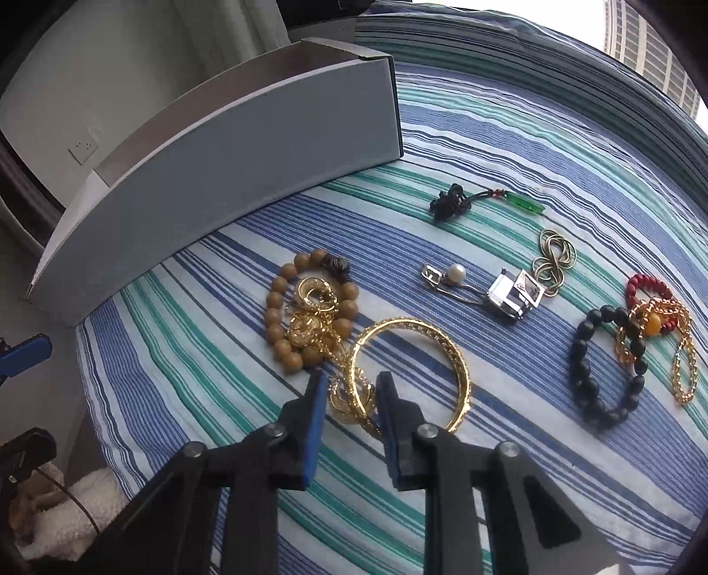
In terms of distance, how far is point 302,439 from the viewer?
0.243ft

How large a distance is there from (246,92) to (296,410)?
472mm

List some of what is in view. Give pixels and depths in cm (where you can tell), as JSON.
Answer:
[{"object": "gold bangle", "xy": [414, 367]}, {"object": "gold pendant", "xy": [343, 398], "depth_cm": 12.5}, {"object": "striped bedspread", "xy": [398, 523], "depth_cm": 10.2}]

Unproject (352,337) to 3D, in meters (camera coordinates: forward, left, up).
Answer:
(0.153, 0.000, -0.021)

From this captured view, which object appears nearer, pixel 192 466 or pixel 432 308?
pixel 192 466

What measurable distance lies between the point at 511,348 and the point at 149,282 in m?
0.285

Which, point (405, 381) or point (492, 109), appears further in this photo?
point (492, 109)

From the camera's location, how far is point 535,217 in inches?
6.63

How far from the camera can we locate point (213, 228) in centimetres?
22.2

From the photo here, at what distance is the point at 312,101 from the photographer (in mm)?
154

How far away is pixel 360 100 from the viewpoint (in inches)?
6.43

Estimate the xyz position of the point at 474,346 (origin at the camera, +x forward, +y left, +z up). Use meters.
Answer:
(0.137, -0.066, -0.025)

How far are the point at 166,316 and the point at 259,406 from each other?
4.36 inches

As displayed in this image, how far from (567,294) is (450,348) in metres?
0.095

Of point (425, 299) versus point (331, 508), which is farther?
point (425, 299)

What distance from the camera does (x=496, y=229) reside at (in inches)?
6.65

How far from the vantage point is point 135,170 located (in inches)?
5.49

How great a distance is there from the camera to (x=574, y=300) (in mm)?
135
